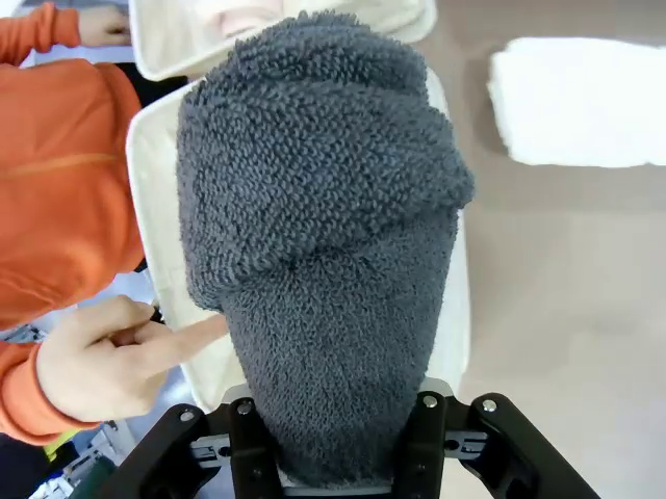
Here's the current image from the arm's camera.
Report the depth value at the point at <414, 155>. Measure in mm. Roughly is fine.
Answer:
77mm, roughly.
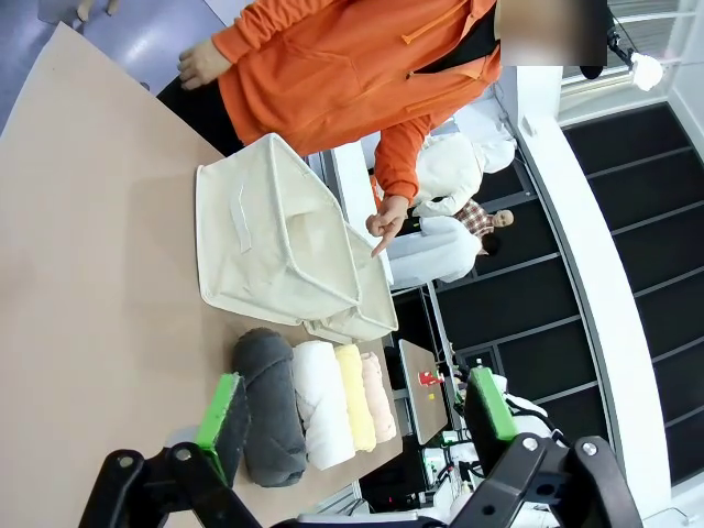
Report the depth value at the point at <659, 211>. Measure in mm. Roughly is fine.
Answer:
3465mm, roughly.
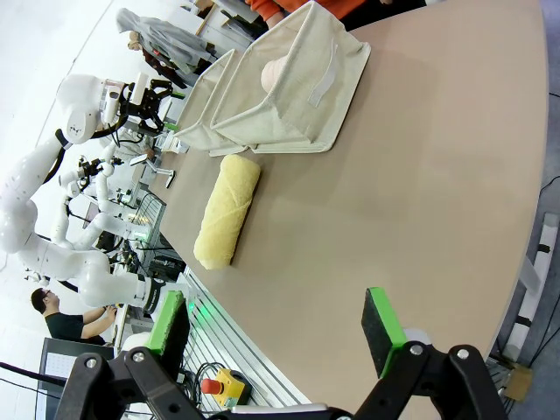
Report the depth value at the point at <446, 127>. Measure in mm. Roughly is fine.
Answer:
320mm, roughly.
